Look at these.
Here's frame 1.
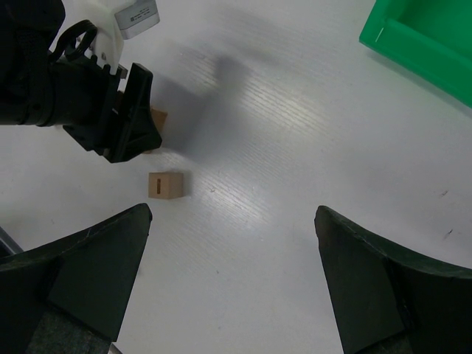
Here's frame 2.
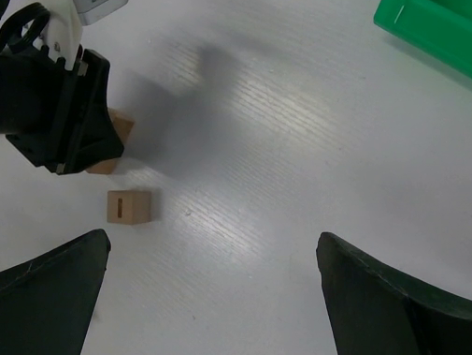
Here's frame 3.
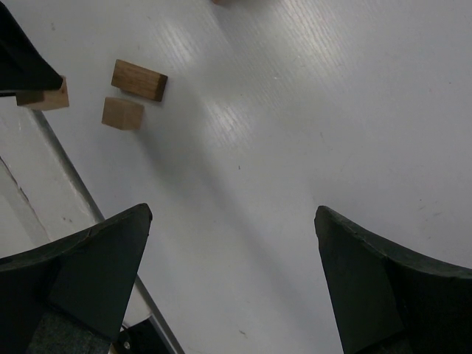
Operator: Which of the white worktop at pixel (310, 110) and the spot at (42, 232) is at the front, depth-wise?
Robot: Should be the white worktop at pixel (310, 110).
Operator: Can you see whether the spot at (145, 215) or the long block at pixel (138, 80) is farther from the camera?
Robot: I think the long block at pixel (138, 80).
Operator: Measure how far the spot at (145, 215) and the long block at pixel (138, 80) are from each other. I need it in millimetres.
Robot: approx 215 mm
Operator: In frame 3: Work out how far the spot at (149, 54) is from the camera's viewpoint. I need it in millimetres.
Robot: I'd estimate 319 mm.
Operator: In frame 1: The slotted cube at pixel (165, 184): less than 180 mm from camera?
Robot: Nope.
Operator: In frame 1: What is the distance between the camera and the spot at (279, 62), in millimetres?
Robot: Somewhere near 315 mm.
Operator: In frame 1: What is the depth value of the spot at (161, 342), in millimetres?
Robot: That's 383 mm.
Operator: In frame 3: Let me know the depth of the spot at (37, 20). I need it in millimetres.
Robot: Depth: 358 mm.
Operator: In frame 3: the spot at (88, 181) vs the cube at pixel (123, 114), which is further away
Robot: The spot at (88, 181) sits farther back.
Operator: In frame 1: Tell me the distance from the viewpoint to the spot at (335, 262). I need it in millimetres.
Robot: The depth is 116 mm.
